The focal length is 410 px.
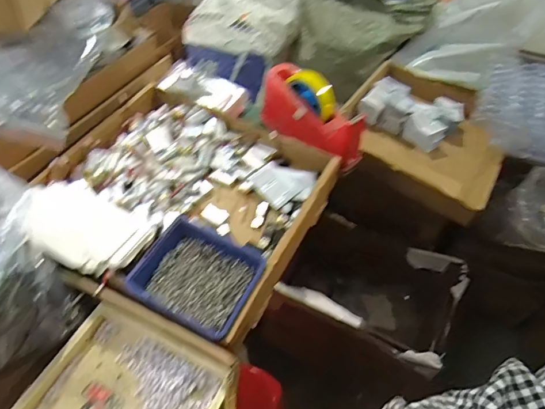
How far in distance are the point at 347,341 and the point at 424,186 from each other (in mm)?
567

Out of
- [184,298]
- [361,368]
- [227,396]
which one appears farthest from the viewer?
[361,368]

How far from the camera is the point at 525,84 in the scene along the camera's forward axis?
971 millimetres

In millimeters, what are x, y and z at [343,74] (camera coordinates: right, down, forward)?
(259, -470, 1486)

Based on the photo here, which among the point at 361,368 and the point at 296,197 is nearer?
the point at 296,197

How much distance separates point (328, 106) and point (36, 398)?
0.56 meters

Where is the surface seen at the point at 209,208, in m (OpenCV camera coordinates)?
(-0.098, 0.007, 0.647)

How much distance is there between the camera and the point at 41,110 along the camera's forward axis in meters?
0.57

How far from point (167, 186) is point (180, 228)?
0.08m

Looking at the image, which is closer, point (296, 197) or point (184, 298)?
point (184, 298)

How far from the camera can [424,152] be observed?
39.38 inches

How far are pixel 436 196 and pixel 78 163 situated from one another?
67.2 centimetres

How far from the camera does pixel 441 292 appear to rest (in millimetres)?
1090

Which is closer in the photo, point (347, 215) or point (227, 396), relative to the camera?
point (227, 396)

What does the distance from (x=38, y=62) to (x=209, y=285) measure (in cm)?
38.3

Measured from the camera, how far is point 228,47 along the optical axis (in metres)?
1.44

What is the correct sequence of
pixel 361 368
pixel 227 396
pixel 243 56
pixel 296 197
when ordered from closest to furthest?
pixel 227 396
pixel 296 197
pixel 361 368
pixel 243 56

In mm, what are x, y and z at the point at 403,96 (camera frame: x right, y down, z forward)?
(316, -260, 986)

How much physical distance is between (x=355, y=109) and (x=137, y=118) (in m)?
0.56

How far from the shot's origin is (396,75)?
108.7 cm

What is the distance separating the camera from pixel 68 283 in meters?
0.50

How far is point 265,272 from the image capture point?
1.767 feet

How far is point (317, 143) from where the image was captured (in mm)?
715
